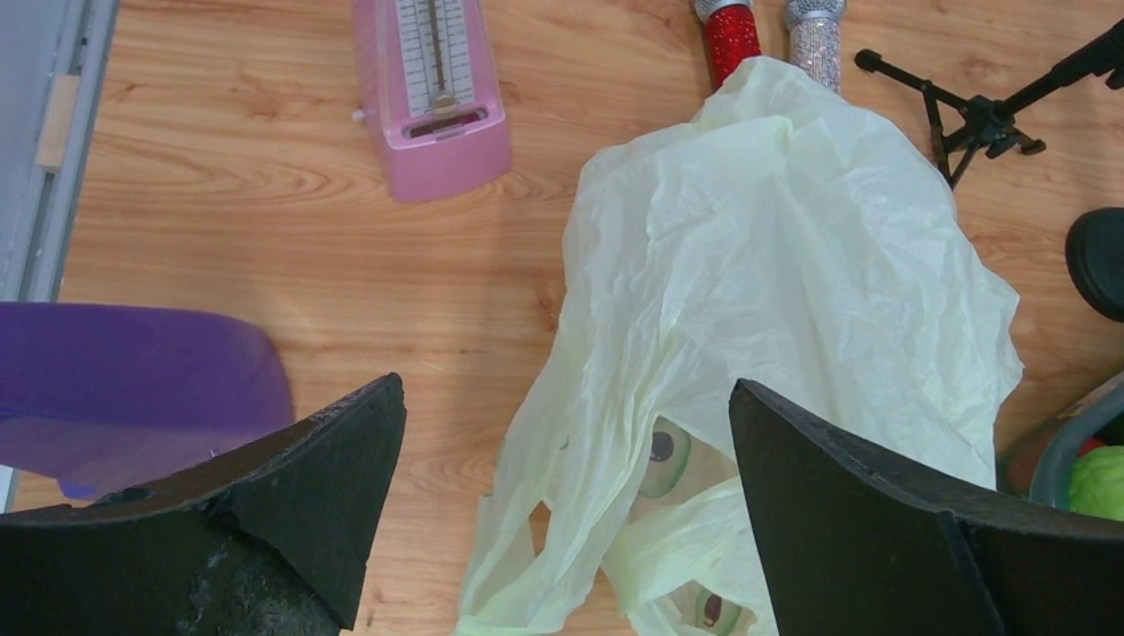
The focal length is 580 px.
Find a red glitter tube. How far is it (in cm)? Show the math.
Pixel: (724, 56)
Opposite edges: (707, 44), (758, 33)
Span in pixels = √((758 - 707)² + (44 - 33)²) = 52 px
Physical span ≈ 4.1 cm
Distance from the camera = focal length · physical span / span in pixels = 580 · 4.1 / 52 = 45.7 cm
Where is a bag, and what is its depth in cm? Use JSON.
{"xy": [774, 265], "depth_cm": 30.4}
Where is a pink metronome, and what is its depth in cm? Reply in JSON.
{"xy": [435, 115], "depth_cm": 36.3}
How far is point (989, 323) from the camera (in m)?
0.33
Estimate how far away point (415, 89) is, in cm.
33.8
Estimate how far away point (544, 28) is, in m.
0.47
